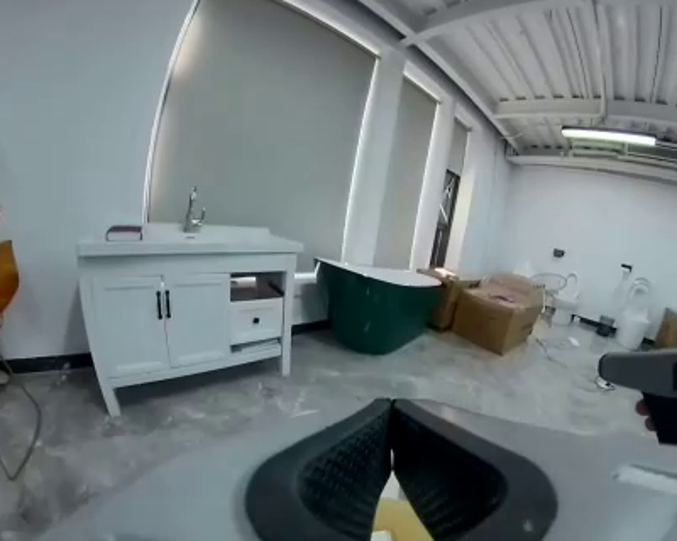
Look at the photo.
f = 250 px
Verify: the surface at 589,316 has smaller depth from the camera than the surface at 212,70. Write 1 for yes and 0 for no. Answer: 0
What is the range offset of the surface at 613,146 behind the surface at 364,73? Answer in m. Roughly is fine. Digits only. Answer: 0.3
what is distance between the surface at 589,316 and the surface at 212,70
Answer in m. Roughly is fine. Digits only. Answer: 5.2
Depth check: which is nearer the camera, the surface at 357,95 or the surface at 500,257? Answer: surface at 357,95
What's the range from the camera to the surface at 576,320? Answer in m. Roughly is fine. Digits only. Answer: 2.9
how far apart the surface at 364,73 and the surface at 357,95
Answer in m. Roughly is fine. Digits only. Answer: 0.2
